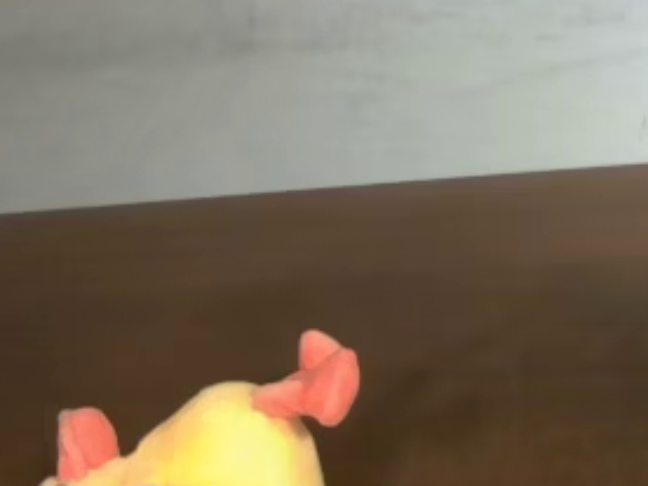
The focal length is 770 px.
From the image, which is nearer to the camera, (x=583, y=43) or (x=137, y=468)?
(x=137, y=468)

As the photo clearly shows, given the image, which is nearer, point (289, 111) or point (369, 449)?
point (369, 449)

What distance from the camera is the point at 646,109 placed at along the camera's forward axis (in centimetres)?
57.0

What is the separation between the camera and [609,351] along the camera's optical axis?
0.388 meters

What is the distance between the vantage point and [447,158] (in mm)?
611

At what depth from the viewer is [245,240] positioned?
57.1 centimetres

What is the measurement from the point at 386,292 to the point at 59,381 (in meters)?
0.196

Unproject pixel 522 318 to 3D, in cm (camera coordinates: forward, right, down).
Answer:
(42.8, 11.4, 4.3)

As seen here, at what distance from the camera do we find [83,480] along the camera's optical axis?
310 millimetres

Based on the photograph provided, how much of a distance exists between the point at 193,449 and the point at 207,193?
1.255ft

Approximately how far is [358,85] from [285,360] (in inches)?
10.01

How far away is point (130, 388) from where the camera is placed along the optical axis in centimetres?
42.8

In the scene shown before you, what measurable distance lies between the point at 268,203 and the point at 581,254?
10.20 inches

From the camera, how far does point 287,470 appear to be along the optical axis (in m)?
0.292

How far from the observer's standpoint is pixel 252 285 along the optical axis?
1.676ft

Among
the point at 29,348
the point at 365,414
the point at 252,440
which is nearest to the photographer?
the point at 252,440

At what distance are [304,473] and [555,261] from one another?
9.90 inches

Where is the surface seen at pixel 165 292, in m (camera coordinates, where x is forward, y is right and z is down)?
(0.519, -0.104, 0.033)

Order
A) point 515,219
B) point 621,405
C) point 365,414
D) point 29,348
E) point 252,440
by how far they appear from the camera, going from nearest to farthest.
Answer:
point 252,440, point 621,405, point 365,414, point 29,348, point 515,219

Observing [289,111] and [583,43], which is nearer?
[583,43]

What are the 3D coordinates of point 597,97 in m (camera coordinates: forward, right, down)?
(0.572, 0.210, -0.111)

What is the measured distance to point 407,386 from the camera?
0.390 metres

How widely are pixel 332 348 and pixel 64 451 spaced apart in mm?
119
